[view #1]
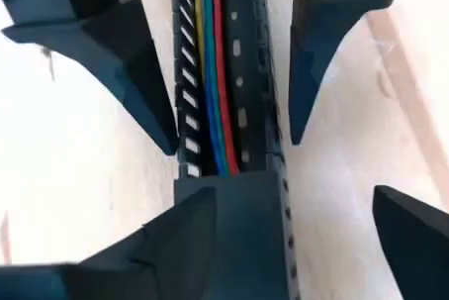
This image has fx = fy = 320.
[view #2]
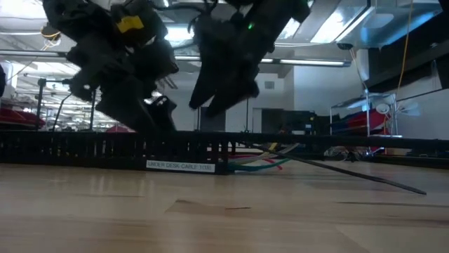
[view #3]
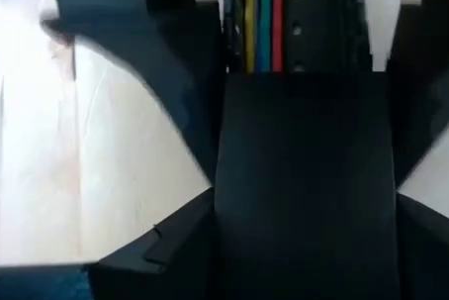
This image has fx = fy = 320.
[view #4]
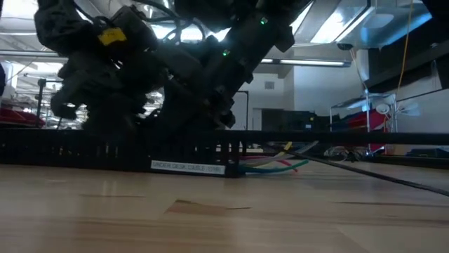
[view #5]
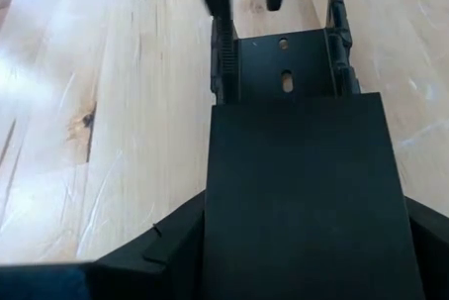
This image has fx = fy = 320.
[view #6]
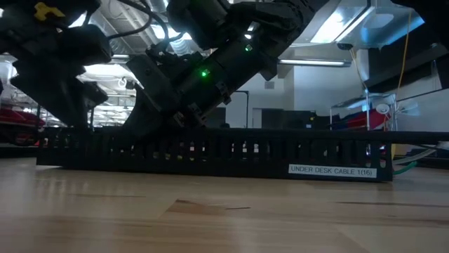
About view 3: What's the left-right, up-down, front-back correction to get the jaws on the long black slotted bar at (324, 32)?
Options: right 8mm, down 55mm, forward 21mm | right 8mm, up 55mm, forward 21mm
right 8mm, up 55mm, forward 21mm
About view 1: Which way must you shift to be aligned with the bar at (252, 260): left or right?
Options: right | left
left
